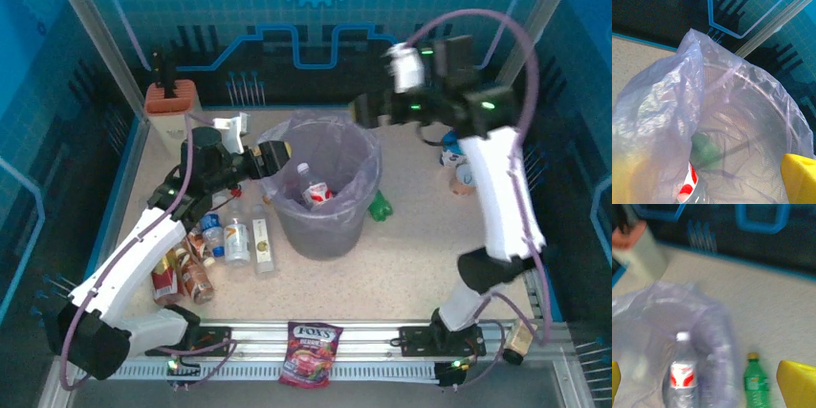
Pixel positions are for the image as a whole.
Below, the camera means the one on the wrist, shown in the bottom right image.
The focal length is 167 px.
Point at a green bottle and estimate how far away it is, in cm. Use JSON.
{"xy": [755, 382], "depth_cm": 40.0}
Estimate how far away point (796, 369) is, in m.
0.077
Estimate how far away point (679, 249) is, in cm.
77.5
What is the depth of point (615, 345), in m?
0.300
